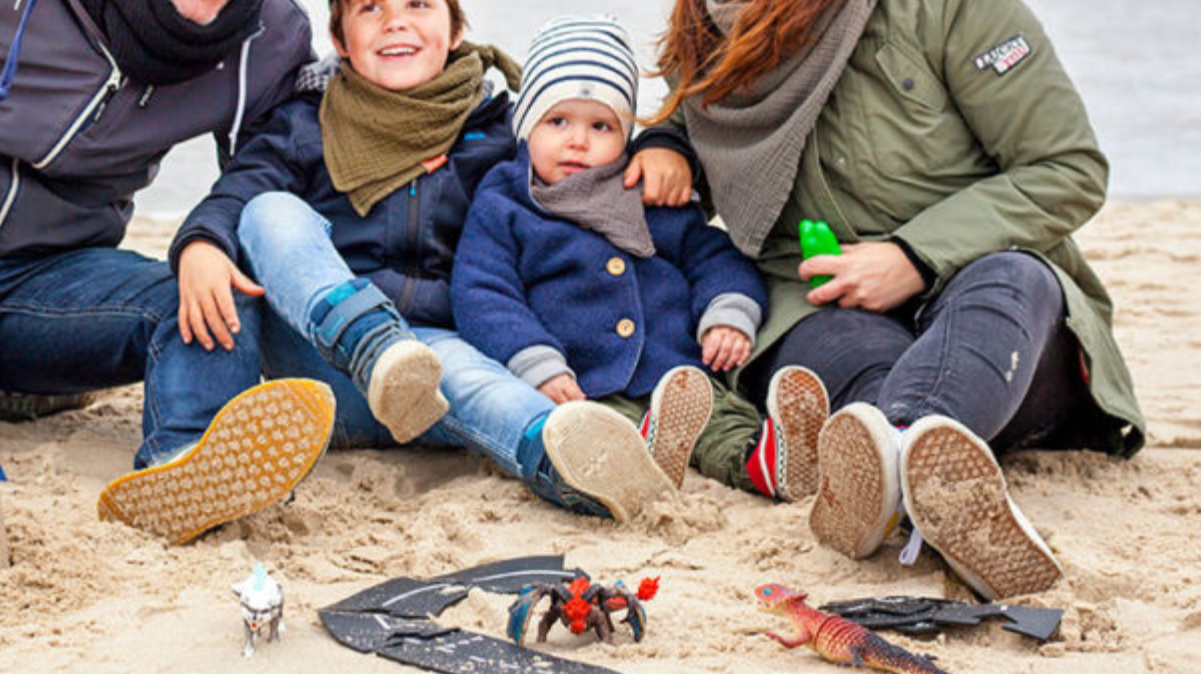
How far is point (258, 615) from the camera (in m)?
2.152
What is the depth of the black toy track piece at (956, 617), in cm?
228.1
